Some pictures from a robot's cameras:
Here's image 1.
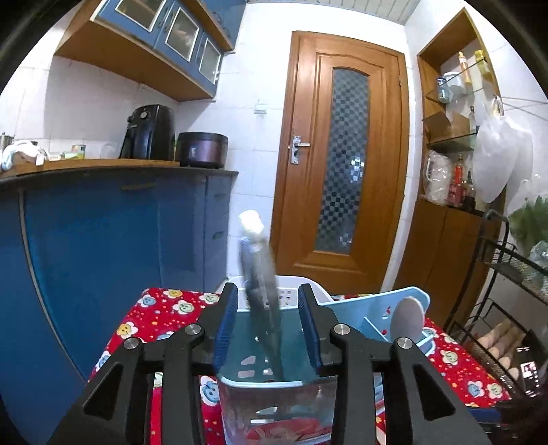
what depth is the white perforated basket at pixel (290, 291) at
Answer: 0.31 meters.
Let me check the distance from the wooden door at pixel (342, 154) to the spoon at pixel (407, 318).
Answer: 1.31 meters.
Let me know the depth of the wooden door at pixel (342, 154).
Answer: 1.23 meters.
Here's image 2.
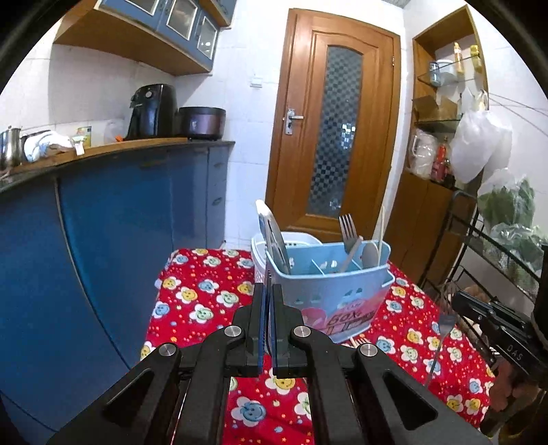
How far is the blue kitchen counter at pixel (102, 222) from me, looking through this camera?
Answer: 0.40 meters.
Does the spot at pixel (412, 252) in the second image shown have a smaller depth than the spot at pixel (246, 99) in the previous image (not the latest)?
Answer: Yes.
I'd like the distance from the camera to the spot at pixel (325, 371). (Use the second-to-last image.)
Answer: 0.06 meters.
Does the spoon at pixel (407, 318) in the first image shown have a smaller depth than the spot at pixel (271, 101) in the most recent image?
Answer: Yes.
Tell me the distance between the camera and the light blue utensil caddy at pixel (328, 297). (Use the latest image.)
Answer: 0.23 meters.
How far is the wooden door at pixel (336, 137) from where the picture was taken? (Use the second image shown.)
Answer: 1.29 meters.
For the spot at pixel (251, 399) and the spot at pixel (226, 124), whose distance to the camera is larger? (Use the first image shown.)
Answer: The spot at pixel (226, 124).
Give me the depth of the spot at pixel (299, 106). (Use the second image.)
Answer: 1.22 meters.
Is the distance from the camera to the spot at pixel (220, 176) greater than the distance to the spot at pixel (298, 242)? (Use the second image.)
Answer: Yes.
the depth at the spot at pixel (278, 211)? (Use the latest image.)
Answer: 1.53 meters.
